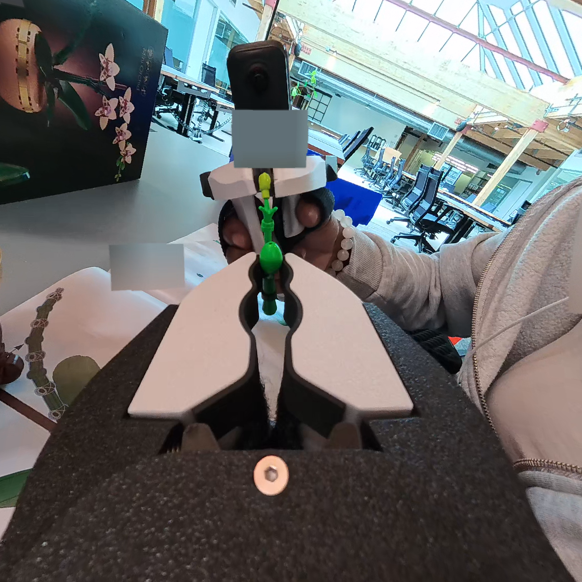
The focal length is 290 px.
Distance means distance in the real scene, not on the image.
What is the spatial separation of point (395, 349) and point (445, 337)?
489mm

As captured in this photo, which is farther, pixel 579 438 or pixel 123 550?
pixel 579 438

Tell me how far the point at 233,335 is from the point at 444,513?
5.8 cm

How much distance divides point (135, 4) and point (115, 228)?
5655 mm

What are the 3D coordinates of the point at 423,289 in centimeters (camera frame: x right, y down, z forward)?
(16.0, -0.3, 36.3)

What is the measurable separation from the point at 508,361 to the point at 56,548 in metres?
0.321

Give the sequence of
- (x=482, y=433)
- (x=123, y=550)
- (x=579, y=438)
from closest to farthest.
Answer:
(x=123, y=550) → (x=482, y=433) → (x=579, y=438)

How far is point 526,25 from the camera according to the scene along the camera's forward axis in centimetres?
439.4

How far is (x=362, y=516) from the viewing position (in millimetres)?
48

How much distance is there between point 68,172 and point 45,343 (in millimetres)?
223

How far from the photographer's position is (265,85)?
0.202 m

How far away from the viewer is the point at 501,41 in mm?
4815

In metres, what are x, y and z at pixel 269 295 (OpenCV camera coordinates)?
(-0.010, 0.002, 0.131)

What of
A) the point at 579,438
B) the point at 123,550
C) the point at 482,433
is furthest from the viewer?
the point at 579,438

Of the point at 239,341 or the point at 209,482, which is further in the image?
the point at 239,341

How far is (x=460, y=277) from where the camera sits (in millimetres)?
355

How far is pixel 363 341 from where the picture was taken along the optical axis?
0.083 m

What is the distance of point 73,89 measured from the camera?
0.795 feet

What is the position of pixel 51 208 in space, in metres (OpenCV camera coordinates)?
(-0.234, -0.081, 0.260)

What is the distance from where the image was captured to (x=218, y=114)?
4386mm

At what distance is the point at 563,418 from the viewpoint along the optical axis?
0.693 feet

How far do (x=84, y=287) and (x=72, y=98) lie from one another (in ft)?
0.639
